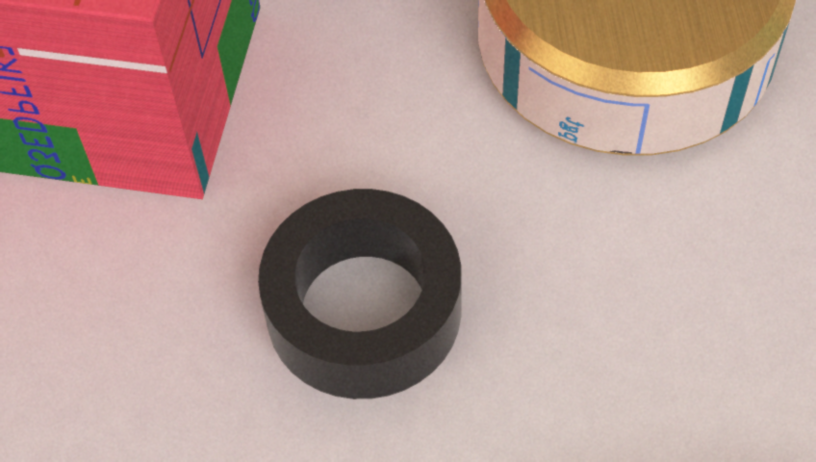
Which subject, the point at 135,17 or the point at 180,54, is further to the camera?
the point at 180,54

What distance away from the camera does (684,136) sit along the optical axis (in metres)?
0.37

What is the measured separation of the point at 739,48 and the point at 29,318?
7.68 inches

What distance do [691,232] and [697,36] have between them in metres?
0.05

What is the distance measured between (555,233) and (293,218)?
70 millimetres

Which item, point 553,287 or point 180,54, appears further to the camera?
point 553,287

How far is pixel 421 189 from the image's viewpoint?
37.6cm

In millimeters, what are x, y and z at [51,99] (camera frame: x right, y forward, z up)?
(-89, 346, 33)

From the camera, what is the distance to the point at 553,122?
1.225ft

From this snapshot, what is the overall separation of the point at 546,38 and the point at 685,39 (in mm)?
36

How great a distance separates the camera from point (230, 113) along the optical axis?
15.40 inches

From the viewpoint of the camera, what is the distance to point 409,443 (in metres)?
0.34

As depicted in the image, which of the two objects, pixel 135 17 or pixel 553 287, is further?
pixel 553 287

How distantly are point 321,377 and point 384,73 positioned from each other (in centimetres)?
10.1

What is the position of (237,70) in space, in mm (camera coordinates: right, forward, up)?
(-48, 393, 45)

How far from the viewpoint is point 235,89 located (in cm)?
39.4

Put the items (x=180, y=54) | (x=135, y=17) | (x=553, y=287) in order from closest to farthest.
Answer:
(x=135, y=17) < (x=180, y=54) < (x=553, y=287)

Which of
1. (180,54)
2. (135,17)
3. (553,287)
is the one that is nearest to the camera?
(135,17)

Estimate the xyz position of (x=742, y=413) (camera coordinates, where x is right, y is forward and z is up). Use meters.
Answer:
(0.082, 0.339, -0.045)

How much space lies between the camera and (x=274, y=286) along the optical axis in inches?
13.36

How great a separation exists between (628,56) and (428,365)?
0.307ft

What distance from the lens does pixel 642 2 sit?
36.3 cm

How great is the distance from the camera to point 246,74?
0.40 meters
